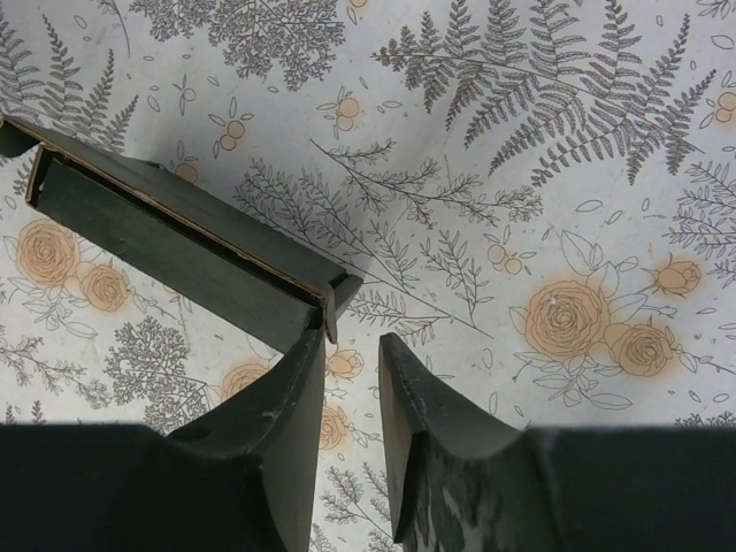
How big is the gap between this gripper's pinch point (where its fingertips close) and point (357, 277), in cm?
11.4

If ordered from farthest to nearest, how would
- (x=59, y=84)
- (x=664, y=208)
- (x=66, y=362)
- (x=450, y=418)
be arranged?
1. (x=66, y=362)
2. (x=59, y=84)
3. (x=664, y=208)
4. (x=450, y=418)

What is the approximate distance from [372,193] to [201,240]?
0.10 metres

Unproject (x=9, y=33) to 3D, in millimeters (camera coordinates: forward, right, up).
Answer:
(268, -198, 134)

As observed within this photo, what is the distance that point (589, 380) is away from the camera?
257mm

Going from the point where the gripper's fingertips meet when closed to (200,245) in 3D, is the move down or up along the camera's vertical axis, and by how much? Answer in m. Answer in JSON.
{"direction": "up", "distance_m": 0.031}

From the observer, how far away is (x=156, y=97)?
0.863 ft

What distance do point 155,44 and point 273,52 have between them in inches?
2.54

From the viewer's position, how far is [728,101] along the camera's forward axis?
23.4 cm

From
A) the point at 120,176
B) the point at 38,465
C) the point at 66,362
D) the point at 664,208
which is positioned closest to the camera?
the point at 38,465

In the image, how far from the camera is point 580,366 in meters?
0.26

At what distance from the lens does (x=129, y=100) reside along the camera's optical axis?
10.43 inches

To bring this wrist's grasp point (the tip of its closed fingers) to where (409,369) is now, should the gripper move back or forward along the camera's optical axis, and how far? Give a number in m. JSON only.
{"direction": "back", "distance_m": 0.040}

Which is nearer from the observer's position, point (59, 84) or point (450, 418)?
point (450, 418)

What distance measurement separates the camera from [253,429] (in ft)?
0.25

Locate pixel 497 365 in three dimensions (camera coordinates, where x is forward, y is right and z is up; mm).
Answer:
(261, 67, -46)

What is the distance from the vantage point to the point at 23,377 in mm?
293

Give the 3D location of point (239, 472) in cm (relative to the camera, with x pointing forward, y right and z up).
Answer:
(4.5, -1.2, -1.8)

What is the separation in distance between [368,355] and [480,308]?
2.51 inches

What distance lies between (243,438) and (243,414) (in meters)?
0.01

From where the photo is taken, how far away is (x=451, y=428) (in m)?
0.08

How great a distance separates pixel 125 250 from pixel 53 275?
0.13 meters

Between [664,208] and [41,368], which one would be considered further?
[41,368]

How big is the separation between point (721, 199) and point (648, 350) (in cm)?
8.0

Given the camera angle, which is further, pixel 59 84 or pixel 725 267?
pixel 59 84

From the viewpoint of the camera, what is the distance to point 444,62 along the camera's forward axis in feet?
0.81

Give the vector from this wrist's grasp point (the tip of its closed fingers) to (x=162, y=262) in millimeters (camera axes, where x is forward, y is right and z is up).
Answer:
(40, -74, 25)
